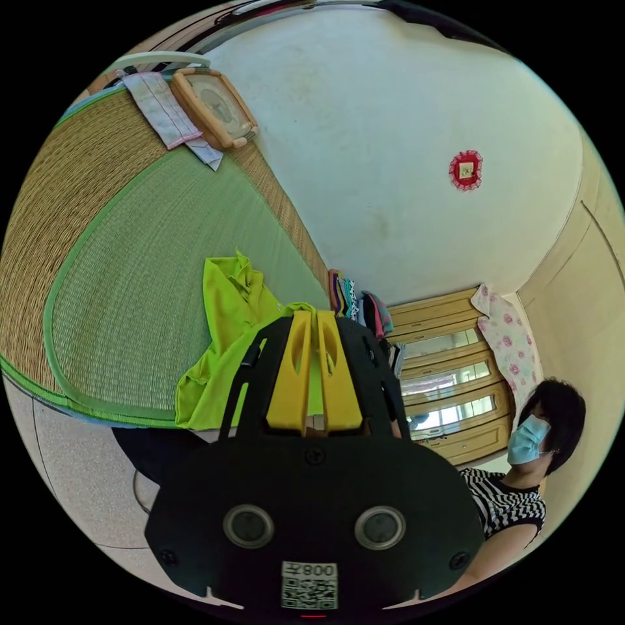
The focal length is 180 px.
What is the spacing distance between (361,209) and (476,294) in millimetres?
1869

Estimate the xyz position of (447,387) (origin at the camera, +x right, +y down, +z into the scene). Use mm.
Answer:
(1422, 740, 1565)

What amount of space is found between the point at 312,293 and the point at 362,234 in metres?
0.630

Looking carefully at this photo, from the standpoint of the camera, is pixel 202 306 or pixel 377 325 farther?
pixel 377 325

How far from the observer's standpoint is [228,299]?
39.4 cm

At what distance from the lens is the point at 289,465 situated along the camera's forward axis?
0.044 m

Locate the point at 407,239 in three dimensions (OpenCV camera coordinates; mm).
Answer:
(728, -619, 1250)

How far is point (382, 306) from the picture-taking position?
1782 mm

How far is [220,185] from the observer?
0.413 meters

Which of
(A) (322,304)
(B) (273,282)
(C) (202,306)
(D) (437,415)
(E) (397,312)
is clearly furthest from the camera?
(E) (397,312)

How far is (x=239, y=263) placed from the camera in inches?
16.77

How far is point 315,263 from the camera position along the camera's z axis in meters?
1.223

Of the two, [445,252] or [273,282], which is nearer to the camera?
[273,282]

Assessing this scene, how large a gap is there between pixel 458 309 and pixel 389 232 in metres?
1.406

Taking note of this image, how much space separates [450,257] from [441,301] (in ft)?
2.280

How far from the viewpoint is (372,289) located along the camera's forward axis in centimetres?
187.7

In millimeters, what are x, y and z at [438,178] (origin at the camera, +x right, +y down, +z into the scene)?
(753, -853, 759)

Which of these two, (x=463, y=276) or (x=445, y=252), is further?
(x=463, y=276)

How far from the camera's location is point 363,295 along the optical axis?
1.912 metres

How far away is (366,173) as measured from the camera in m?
0.804

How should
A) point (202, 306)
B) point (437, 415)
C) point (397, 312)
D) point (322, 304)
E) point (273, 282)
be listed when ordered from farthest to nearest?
point (397, 312)
point (437, 415)
point (322, 304)
point (273, 282)
point (202, 306)

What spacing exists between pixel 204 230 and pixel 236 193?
239mm

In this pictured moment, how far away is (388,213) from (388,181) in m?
0.243
